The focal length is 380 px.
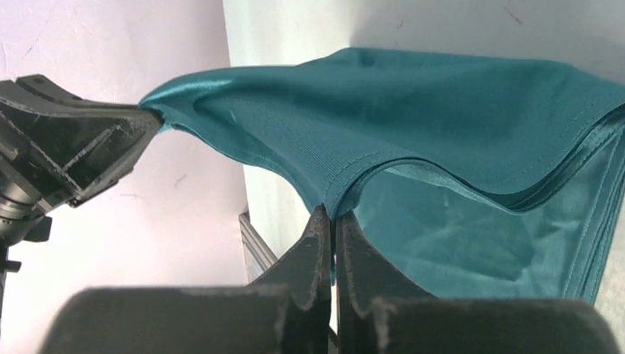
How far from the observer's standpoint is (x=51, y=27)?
62.5 centimetres

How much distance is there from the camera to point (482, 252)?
259mm

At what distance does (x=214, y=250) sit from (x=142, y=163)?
271 mm

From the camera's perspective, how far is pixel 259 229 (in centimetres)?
79.2

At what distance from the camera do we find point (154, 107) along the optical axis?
279mm

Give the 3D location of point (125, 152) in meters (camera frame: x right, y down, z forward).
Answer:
(-0.138, -0.018, 0.290)

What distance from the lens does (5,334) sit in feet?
2.52

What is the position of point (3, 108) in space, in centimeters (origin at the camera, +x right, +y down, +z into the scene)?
(-21.6, -4.8, 27.9)

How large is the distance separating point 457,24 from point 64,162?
0.960 ft

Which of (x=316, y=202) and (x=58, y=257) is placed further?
(x=58, y=257)

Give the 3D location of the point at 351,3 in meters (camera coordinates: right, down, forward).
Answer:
(0.035, -0.154, 0.331)

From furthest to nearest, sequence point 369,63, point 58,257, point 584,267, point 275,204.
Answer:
point 58,257
point 275,204
point 369,63
point 584,267

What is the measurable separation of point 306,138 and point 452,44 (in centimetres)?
14.4

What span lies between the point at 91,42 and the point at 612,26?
28.63 inches

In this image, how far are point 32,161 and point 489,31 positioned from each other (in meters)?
0.33

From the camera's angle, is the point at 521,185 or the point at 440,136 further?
the point at 440,136

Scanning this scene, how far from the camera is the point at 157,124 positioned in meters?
0.28

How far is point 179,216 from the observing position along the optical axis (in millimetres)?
848

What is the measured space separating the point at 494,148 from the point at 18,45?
720 mm

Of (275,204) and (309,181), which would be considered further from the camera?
(275,204)

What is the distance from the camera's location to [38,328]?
0.79m

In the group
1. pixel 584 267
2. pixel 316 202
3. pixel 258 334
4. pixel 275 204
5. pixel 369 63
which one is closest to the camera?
pixel 258 334

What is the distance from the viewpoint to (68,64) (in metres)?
0.65
